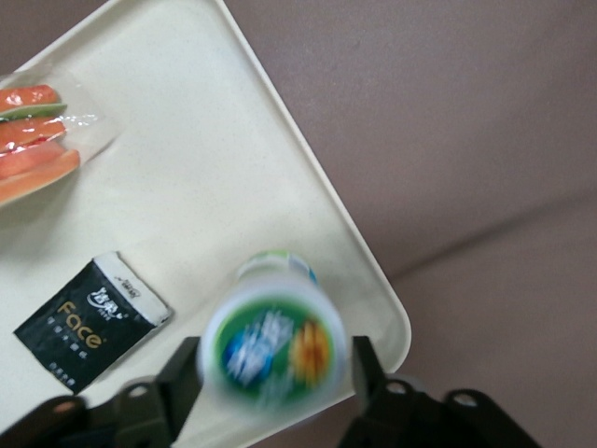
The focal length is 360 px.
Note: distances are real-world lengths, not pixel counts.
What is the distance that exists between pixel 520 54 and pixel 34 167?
270 mm

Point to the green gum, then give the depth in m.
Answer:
(273, 343), 0.131 m

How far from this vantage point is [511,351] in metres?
0.222

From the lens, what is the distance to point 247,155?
0.697 ft

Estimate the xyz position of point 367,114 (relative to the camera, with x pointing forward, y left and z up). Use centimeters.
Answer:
(20.6, -3.7, 6.3)

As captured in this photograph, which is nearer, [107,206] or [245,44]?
[245,44]

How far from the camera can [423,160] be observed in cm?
20.8

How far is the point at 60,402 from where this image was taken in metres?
0.096

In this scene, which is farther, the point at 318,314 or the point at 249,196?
the point at 249,196

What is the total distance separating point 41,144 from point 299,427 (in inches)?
9.29

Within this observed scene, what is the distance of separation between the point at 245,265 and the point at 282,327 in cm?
8.7

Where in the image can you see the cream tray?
(187, 168)

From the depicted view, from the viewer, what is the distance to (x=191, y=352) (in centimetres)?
13.2

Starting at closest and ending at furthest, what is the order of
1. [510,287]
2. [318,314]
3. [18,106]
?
[318,314]
[18,106]
[510,287]

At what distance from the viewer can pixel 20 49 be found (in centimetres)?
21.3

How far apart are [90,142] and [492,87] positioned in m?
0.236

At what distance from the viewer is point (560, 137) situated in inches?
7.89

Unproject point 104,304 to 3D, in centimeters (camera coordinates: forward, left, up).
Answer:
(20.4, 11.3, -4.6)

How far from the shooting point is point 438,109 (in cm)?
20.3
